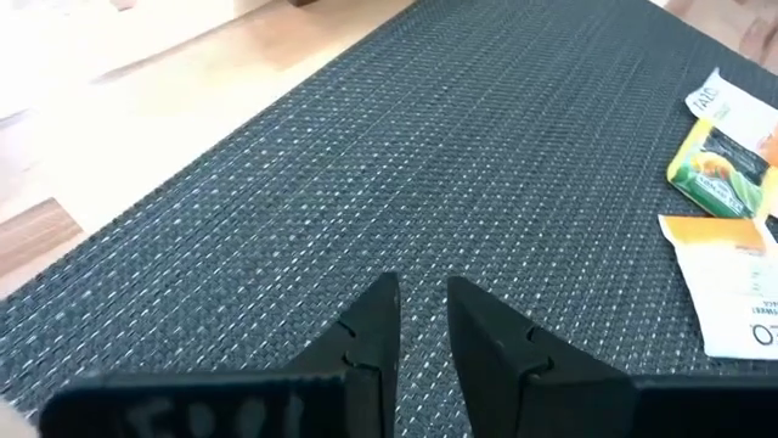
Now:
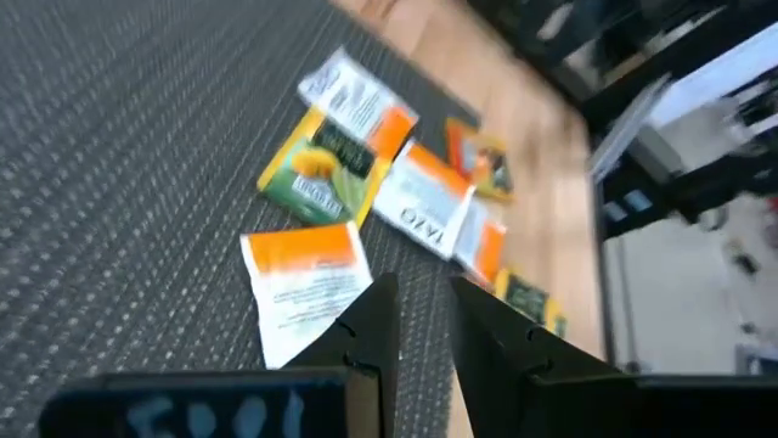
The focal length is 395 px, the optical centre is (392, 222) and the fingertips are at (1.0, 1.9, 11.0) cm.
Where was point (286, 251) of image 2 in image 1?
[701, 233]
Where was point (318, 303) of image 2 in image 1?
[746, 283]
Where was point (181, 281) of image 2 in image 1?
[620, 240]
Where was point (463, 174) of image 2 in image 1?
out of view
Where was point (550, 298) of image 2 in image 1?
out of view
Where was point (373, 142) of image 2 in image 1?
[762, 154]
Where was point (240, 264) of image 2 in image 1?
[660, 237]
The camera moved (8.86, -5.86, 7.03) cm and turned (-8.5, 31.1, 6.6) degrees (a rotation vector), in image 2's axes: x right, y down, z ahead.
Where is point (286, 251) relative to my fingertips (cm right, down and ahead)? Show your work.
In image 1: (701, 233)
Lens distortion: small
Without the rotation = (701, 233) rotated by (8.5, -31.1, -6.6) degrees = (438, 159)
Disparity in x = 438 - 286 = 152 px
Pixels from centre = 438 - 392 = 46 px
Depth = (focal length * move right - pixels from centre * move ahead) / disparity = (395 * 8.86 - 46 * 7.03) / 152 = (3499.7 - 323.38) / 152 = 3176.32 / 152 = 20.9 cm
Right of the camera = (x - centre x) * depth / focal length = (286 - 392) * 20.9 / 395 = -5.6 cm
Down from the camera = (y - centre y) * depth / focal length = (251 - 222) * 20.9 / 395 = 1.5 cm
Offset = (right, down, depth) - fingertips = (-5.6, 1.5, 20.9) - (1.0, 1.9, 11.0) = (-6.6, -0.4, 9.9) cm
Between the fingers? no
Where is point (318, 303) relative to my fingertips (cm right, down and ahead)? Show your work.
In image 1: (746, 283)
Lens distortion: small
Without the rotation = (746, 283) rotated by (8.5, -31.1, -6.6) degrees = (467, 195)
Disparity in x = 467 - 318 = 149 px
Pixels from centre = 467 - 392 = 75 px
Depth = (focal length * move right - pixels from centre * move ahead) / disparity = (395 * 8.86 - 75 * 7.03) / 149 = (3499.7 - 527.25) / 149 = 2972.45 / 149 = 19.9 cm
Right of the camera = (x - centre x) * depth / focal length = (318 - 392) * 19.9 / 395 = -3.7 cm
Down from the camera = (y - centre y) * depth / focal length = (303 - 222) * 19.9 / 395 = 4.1 cm
Offset = (right, down, depth) - fingertips = (-3.7, 4.1, 19.9) - (1.0, 1.9, 11.0) = (-4.7, 2.2, 8.9) cm
Between the fingers? no
